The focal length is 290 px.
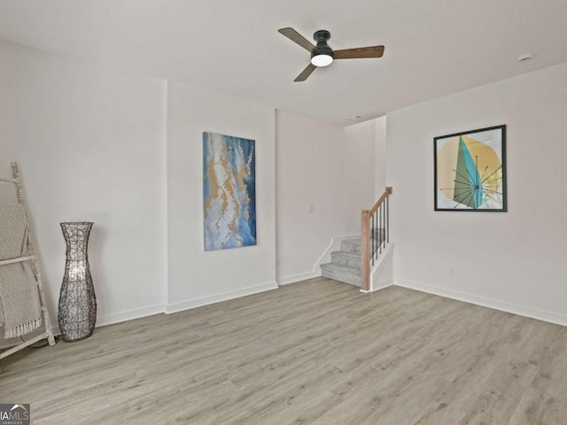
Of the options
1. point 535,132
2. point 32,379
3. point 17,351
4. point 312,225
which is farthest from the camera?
point 312,225

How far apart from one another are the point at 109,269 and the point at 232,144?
213 centimetres

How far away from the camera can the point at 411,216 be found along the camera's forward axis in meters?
4.47

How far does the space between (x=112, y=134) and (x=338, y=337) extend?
3.21 meters

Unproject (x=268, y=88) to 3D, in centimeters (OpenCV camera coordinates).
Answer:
(-19, -159, 370)

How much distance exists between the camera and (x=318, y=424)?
1713 millimetres

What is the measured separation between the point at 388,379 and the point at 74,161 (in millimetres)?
3520

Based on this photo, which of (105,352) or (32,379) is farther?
(105,352)

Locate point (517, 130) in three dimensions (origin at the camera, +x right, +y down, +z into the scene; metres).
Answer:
(2.74, -0.96, 3.37)

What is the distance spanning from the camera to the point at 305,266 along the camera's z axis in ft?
16.6

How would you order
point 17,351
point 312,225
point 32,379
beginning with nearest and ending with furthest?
1. point 32,379
2. point 17,351
3. point 312,225

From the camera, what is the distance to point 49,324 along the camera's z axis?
2.68 metres

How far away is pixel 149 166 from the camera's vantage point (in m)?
3.42

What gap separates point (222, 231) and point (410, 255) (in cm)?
288

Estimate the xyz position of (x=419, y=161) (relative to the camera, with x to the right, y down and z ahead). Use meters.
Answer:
(2.04, -0.76, 4.34)

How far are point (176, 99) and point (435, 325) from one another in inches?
155

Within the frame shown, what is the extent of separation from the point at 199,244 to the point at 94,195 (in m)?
1.28

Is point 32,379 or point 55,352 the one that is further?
point 55,352

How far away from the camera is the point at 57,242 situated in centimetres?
291

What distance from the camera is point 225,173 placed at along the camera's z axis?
392 cm

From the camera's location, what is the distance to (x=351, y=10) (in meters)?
2.22

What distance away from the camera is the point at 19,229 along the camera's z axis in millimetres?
2593
